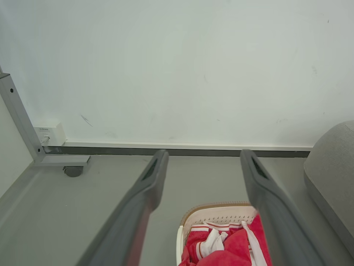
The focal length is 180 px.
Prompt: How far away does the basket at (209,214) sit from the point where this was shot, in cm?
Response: 46.7 cm.

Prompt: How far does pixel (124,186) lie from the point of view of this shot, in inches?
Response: Maybe 27.8 in.

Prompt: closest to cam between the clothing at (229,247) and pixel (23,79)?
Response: Going with the clothing at (229,247).

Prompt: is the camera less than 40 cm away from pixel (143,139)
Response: no

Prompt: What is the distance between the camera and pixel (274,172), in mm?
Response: Approximately 769 mm.

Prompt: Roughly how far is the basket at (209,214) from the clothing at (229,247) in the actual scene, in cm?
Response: I get 9.6 cm.

